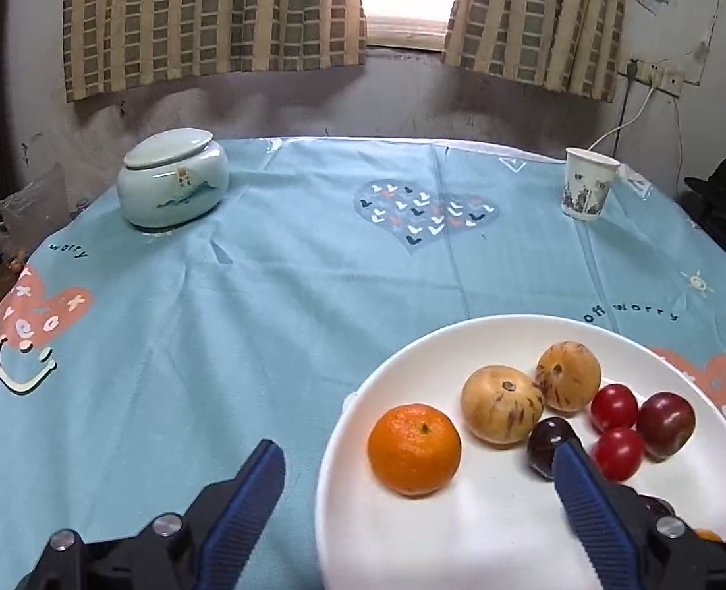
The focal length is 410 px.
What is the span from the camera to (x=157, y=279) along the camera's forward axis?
33.4 cm

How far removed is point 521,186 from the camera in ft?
1.655

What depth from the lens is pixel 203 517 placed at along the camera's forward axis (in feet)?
0.244

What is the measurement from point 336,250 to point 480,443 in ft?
0.733

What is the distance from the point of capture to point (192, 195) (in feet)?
1.309

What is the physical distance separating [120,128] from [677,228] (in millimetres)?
1388

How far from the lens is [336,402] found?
238 millimetres

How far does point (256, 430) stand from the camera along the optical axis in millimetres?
221

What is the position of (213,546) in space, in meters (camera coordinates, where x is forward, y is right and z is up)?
(0.066, -0.032, -0.049)

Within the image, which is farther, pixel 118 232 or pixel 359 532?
pixel 118 232

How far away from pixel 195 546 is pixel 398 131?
3.678 ft

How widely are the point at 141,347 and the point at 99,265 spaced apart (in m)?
0.153

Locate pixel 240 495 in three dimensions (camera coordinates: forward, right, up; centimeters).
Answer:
(8.4, -3.0, -4.6)

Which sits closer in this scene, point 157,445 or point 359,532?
point 359,532

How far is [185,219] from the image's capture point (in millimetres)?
412

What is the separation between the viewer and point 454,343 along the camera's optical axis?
0.775ft

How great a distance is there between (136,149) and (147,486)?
1.211ft

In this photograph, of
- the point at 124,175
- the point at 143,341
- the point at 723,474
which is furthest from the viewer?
the point at 124,175

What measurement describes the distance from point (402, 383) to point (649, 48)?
127.1cm

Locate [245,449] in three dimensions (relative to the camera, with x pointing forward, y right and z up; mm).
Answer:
(210, -68, -84)

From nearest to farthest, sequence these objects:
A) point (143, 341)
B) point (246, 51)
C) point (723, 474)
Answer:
point (723, 474) → point (143, 341) → point (246, 51)

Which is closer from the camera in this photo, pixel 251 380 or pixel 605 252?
pixel 251 380

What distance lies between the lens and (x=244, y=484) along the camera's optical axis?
8.8 cm
